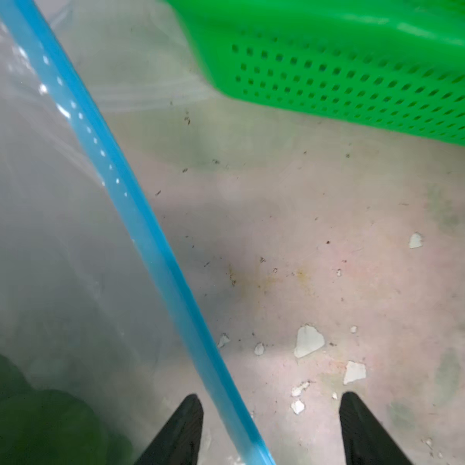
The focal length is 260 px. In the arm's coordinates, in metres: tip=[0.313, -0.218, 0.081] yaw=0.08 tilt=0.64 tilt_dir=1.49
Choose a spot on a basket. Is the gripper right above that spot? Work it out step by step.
Basket: at (430, 100)
Going straight down, the gripper lands at: (257, 354)
Gap right in the picture ~ 0.086 m
Gap up in the picture ~ 0.129 m
Picture right, in the arm's axes = (cos(yaw), sin(yaw)) = (cos(0.08), sin(0.08)) = (0.997, 0.080)
Picture up, in the arm's axes = (-sin(yaw), cos(yaw)) = (-0.080, 0.997)
Move = gap right * picture right + gap up * picture up = 0.086 * (0.997, 0.080) + 0.129 * (-0.080, 0.997) = (0.075, 0.135) m
Goal = tip + move = (0.313, -0.218) + (0.075, 0.135) = (0.388, -0.083) m
Length of the move = sqrt(0.075**2 + 0.135**2) = 0.154 m
Lined up (within 0.02 m)? 0.154 >= 0.02, so no
